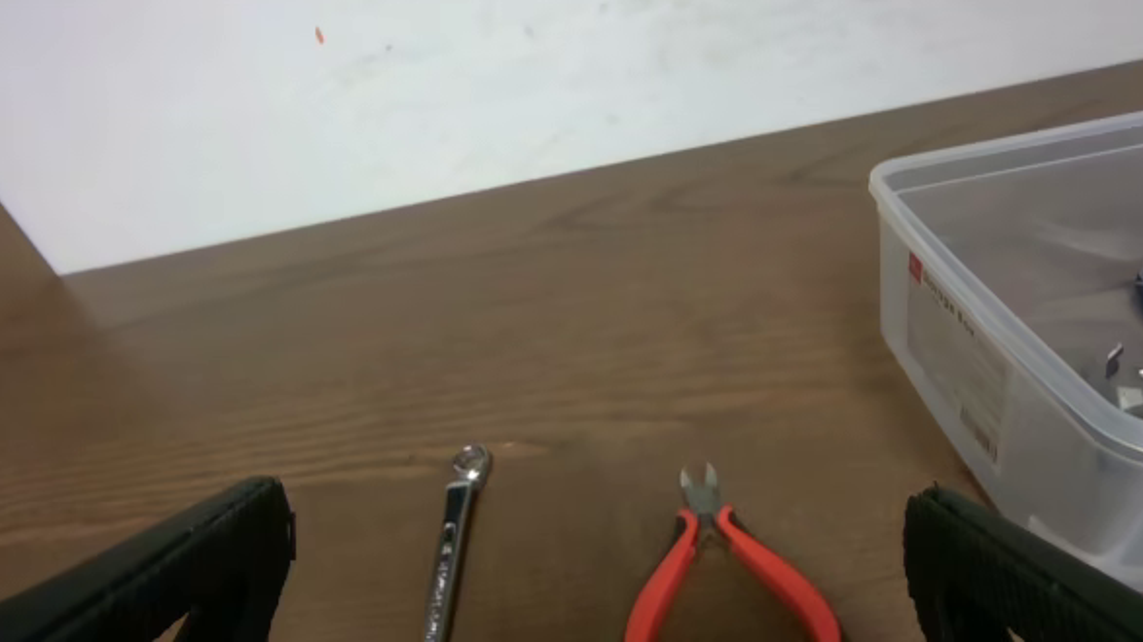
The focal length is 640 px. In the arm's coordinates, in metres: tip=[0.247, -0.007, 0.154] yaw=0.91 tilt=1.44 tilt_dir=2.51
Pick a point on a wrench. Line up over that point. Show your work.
Wrench: pixel (472, 460)
Going straight down, the gripper lands: below the image
Error right in the image ~ -0.096 m
Error up in the image ~ 0.163 m
Image right, in the arm's axes = (cos(yaw), sin(yaw)) = (cos(0.91), sin(0.91)) = (0.614, 0.790)
Image up, in the arm's axes = (-sin(yaw), cos(yaw)) = (-0.790, 0.614)
Move = error right * image right + error up * image up = -0.096 * (0.614, 0.790) + 0.163 * (-0.790, 0.614) = (-0.188, 0.024) m
Goal = tip + move = (0.247, -0.007) + (-0.188, 0.024) = (0.059, 0.017) m
Length of the move = sqrt((-0.188)**2 + 0.024**2) = 0.190 m
Lined up already (within 0.02 m)? 0.190 >= 0.02, so no
